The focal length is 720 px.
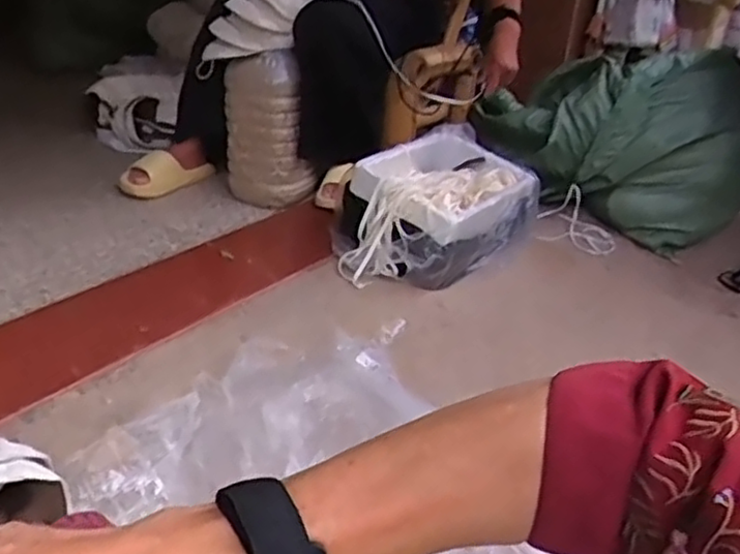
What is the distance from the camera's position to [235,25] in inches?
53.18

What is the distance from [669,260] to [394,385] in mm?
840

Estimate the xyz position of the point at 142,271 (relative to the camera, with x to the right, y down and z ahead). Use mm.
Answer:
(-408, -10, 1297)

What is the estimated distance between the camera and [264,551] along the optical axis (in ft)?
0.86

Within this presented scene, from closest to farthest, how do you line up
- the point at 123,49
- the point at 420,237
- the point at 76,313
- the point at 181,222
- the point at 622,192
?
the point at 76,313 < the point at 420,237 < the point at 181,222 < the point at 622,192 < the point at 123,49

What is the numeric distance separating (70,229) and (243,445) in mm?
677

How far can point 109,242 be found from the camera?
1374 mm

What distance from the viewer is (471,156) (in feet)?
4.92

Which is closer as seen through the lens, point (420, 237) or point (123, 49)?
point (420, 237)

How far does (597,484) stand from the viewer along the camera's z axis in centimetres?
29.6

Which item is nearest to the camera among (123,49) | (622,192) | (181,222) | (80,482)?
(80,482)

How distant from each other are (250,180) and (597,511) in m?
1.30

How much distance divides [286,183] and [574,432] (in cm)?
123.8

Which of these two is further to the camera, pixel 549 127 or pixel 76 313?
pixel 549 127

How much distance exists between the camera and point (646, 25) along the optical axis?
1775 mm

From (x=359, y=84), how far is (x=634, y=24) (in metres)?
0.78

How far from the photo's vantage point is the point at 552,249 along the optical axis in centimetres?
155.1

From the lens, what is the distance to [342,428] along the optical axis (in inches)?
40.31

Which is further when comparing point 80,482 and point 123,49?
point 123,49

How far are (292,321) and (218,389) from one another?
22.2 centimetres

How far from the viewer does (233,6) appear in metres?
1.35

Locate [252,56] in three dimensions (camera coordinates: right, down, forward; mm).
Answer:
(-229, -429, 1407)

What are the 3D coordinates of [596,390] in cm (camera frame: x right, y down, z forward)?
(9.8, 4.9, 31.5)
